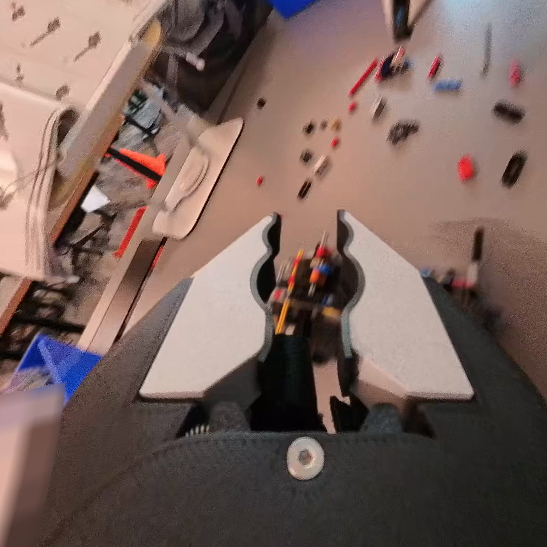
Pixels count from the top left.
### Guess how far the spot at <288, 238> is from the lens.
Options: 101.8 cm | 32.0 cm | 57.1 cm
32.0 cm

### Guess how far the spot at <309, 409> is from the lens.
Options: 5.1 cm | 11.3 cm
11.3 cm

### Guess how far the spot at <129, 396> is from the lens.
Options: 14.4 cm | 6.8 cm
6.8 cm

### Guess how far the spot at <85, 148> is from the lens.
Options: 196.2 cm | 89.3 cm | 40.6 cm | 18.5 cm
40.6 cm

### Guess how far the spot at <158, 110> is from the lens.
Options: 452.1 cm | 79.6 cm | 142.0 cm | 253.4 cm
452.1 cm

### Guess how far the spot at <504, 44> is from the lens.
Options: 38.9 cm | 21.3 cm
21.3 cm

